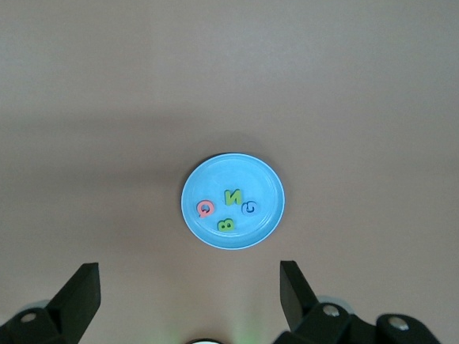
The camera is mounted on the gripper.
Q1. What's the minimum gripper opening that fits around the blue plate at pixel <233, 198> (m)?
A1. It measures about 0.198 meters.

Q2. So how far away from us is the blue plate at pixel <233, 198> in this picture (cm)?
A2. It's roughly 59.8 centimeters from the lens.

